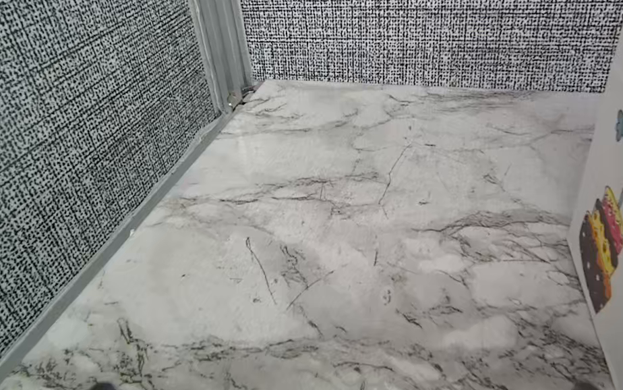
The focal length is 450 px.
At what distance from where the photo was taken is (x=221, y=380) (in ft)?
0.798

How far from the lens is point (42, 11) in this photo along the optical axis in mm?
333

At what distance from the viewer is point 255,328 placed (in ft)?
0.864

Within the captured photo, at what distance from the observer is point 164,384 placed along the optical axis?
24.6 cm

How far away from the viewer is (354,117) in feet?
1.407

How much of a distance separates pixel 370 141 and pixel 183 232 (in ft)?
0.559

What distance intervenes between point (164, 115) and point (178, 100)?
0.028 metres

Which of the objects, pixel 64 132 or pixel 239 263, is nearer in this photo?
pixel 239 263

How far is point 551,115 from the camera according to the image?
1.283 feet

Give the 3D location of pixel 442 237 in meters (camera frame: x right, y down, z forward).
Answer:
(0.088, 0.025, 0.297)

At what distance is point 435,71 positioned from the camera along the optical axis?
1.602ft

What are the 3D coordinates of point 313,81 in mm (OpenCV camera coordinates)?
(4, -120, 499)

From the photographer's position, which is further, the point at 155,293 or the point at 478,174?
the point at 478,174

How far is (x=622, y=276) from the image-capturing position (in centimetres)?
20.3

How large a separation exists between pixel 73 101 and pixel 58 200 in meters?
0.074

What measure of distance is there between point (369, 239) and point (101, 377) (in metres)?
0.169

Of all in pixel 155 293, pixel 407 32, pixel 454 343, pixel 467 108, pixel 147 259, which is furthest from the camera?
pixel 407 32

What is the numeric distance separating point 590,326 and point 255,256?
19.7 cm

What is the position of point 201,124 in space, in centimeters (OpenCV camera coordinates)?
(-12.9, -8.1, 54.3)

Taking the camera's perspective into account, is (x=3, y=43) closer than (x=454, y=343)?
No

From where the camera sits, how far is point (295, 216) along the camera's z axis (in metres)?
0.331

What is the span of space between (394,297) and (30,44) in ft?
0.988

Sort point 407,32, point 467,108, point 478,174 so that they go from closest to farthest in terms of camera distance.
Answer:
point 478,174
point 467,108
point 407,32
